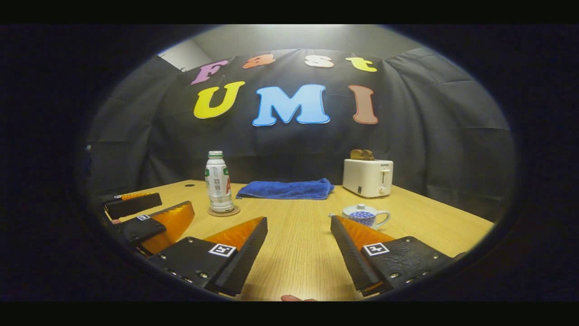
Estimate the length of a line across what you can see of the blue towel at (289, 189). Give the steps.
Actual size ≈ 35.7 cm
Edge pixels: (241, 189), (333, 189)
Apparent size = 333 - 241 = 92 px
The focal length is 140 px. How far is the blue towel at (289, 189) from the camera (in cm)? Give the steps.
Depth = focal length × actual size / apparent size = 140 × 35.7 / 92 = 54.3 cm
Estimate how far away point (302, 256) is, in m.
0.18
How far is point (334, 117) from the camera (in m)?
0.66
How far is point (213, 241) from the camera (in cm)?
8.5
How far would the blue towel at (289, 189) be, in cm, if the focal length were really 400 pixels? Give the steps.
Depth = focal length × actual size / apparent size = 400 × 35.7 / 92 = 155.2 cm
